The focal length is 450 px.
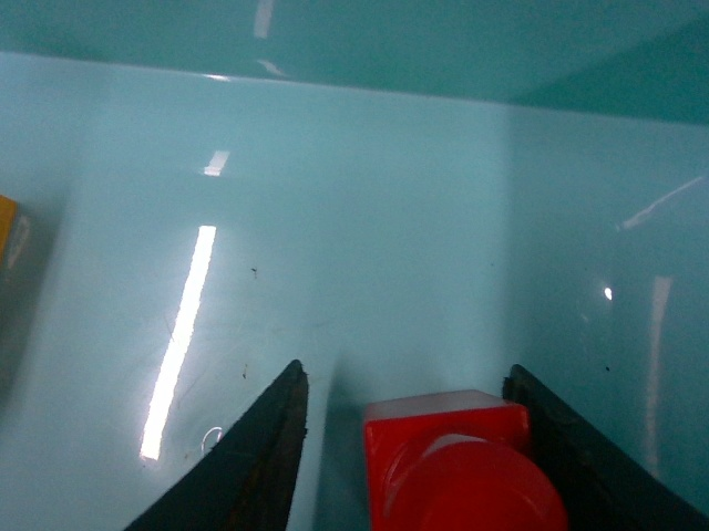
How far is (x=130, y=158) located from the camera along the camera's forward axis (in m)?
0.125

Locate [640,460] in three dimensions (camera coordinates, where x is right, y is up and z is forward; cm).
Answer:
(6.9, -4.5, 10.9)

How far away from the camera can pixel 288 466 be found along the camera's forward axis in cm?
9.2

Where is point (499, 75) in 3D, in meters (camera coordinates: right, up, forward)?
(0.037, 0.054, 0.118)

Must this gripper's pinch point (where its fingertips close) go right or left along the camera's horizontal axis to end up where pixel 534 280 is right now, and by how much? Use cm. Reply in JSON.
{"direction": "right", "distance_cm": 3.7}

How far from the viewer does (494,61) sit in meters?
0.113

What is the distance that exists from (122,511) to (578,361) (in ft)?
0.390

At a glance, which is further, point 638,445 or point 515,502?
point 638,445

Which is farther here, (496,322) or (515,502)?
(496,322)

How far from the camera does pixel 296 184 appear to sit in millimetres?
123

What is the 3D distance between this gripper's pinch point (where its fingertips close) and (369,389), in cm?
1.4

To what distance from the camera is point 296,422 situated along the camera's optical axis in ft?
0.309

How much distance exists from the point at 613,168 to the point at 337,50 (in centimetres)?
8.2

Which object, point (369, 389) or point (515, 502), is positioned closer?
point (515, 502)

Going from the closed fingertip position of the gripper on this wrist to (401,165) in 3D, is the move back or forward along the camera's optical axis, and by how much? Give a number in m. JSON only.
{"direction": "forward", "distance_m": 0.022}

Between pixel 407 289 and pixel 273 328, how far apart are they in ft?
0.119

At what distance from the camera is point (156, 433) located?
11.1cm

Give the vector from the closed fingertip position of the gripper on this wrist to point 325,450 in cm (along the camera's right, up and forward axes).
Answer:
(-1.7, -2.0, 0.8)

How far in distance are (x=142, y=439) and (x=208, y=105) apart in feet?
0.304

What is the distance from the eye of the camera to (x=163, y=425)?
11.1 cm

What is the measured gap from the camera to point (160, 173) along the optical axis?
0.124 metres

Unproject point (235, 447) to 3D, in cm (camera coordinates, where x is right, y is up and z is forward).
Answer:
(-2.0, -2.8, 7.2)

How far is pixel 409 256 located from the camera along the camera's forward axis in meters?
0.119

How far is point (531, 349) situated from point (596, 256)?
0.103 feet

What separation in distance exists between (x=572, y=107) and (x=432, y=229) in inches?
2.15
